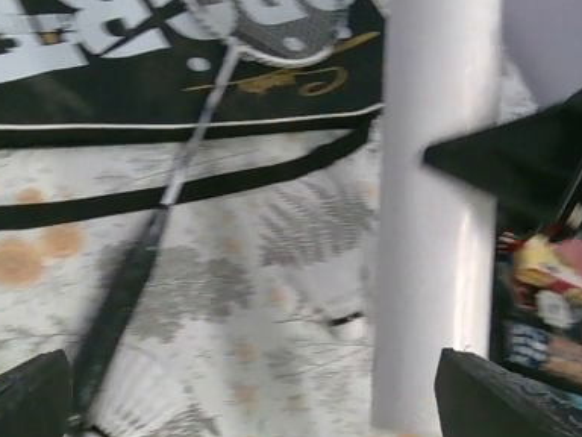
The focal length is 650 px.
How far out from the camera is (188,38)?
2.103ft

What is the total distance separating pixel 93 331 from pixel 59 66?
0.24m

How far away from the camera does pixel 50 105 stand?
1.718ft

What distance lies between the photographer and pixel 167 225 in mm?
539

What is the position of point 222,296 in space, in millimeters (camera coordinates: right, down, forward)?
(-58, 65, 532)

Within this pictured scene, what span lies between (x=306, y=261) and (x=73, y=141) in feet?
0.74

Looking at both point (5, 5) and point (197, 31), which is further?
point (197, 31)

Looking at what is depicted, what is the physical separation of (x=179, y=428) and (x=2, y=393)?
375 millimetres

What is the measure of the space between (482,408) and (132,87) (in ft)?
1.69

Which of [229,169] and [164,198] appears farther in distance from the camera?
[229,169]

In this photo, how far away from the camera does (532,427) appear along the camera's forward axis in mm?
96

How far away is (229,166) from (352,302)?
0.550 ft

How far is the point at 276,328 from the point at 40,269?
195 mm

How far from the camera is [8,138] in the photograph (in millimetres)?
496

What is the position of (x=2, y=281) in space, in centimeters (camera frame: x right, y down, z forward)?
(-20.5, 4.4, 45.0)

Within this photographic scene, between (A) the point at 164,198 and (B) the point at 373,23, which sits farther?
(B) the point at 373,23

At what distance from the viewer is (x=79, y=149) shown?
534 millimetres

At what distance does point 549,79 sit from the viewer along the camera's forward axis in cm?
93.8

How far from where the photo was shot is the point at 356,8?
0.79 m

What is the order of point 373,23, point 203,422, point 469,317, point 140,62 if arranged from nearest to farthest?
1. point 469,317
2. point 203,422
3. point 140,62
4. point 373,23

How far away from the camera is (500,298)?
2.009 feet

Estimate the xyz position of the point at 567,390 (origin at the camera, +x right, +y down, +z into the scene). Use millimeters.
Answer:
(254, 159, 596)

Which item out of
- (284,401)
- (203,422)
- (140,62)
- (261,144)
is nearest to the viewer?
(203,422)
